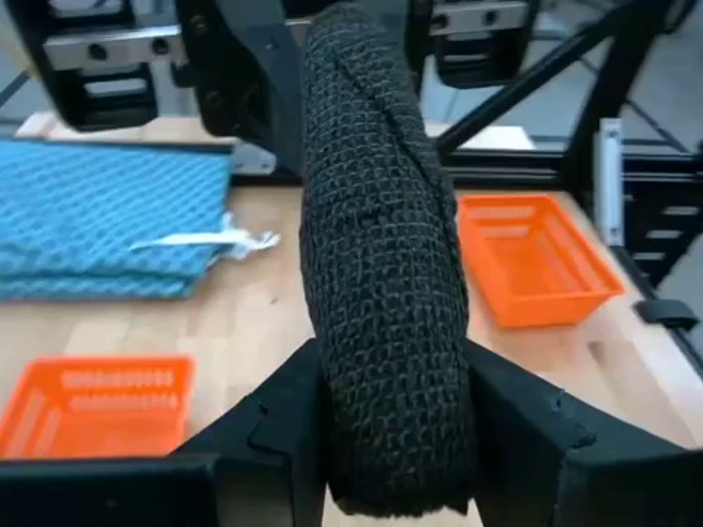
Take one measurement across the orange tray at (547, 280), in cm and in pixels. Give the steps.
Real size ~ 15.9 cm
Edge pixels: (501, 194), (570, 324)
Size in pixels = sqrt((570 - 501)**2 + (324 - 194)**2) = 147 px
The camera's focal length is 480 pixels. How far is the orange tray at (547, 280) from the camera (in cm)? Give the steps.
Depth = focal length * real size / size in pixels = 480 * 15.9 / 147 = 51.9 cm
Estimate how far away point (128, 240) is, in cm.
45.7
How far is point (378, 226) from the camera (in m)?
0.084
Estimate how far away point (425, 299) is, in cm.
8.0
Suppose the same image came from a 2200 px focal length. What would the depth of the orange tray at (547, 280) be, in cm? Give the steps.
Depth = focal length * real size / size in pixels = 2200 * 15.9 / 147 = 238.0 cm
